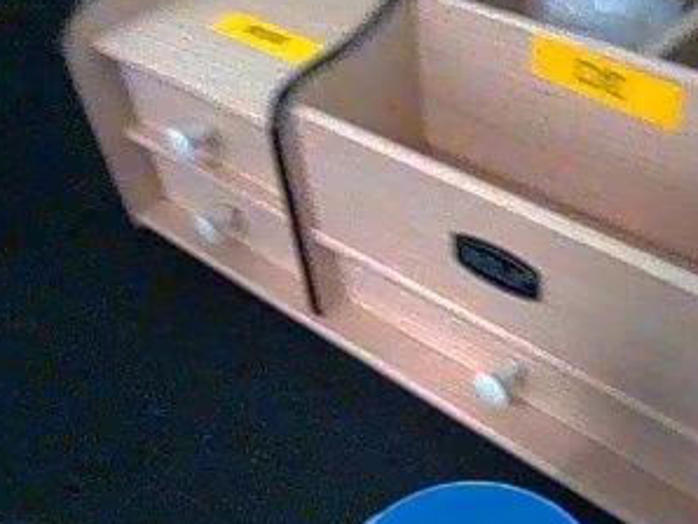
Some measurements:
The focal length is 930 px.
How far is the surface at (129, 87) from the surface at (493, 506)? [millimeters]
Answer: About 258 millimeters
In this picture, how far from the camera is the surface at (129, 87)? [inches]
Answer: About 14.2 inches
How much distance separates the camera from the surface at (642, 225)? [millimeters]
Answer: About 280 millimeters
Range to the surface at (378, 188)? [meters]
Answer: About 0.271 meters
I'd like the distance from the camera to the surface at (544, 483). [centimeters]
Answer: About 27.4 centimeters
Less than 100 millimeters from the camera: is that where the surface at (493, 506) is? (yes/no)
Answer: No
